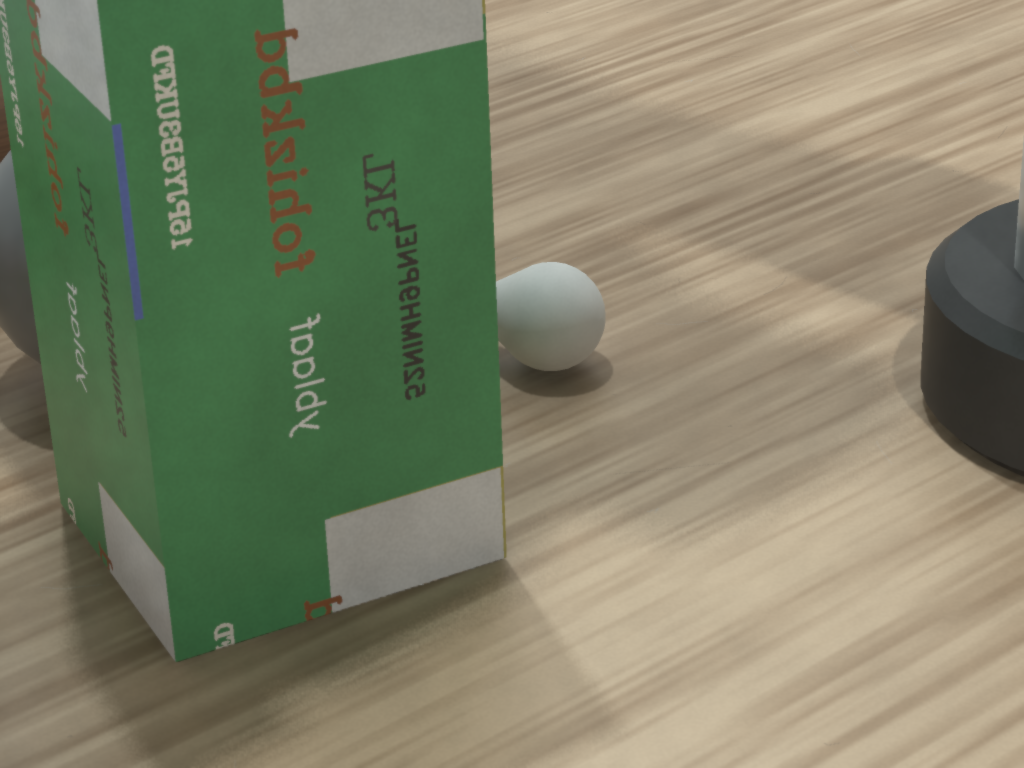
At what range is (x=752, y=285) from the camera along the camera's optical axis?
2.076 ft

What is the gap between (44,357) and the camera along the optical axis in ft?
1.728

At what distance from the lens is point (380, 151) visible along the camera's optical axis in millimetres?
466

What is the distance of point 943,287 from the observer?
1.820 feet

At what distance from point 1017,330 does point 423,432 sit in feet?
0.437

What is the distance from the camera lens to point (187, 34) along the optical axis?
0.437 meters

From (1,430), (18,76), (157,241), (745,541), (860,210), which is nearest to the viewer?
(157,241)

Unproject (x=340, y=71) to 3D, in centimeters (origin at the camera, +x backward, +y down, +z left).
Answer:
(-45.5, -5.8, 3.2)

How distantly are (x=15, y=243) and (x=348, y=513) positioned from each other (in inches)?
4.58

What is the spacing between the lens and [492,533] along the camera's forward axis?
0.518m

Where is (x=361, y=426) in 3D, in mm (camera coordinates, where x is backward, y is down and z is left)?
(-491, 8, 30)

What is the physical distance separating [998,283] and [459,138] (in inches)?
5.71

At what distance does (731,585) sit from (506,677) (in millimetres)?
56

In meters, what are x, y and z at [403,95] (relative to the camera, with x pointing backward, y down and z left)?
(-0.463, -0.054, 0.020)

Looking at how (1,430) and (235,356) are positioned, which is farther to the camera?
(1,430)

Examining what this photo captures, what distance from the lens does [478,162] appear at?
47.8 cm

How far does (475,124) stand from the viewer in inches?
18.64

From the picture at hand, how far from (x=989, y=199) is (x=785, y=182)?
0.185 feet

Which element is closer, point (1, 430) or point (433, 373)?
point (433, 373)

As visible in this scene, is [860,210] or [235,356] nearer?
[235,356]

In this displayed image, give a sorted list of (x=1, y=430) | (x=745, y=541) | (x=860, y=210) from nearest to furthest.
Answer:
(x=745, y=541) → (x=1, y=430) → (x=860, y=210)

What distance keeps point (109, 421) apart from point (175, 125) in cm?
7.5

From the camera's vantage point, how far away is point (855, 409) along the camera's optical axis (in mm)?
575
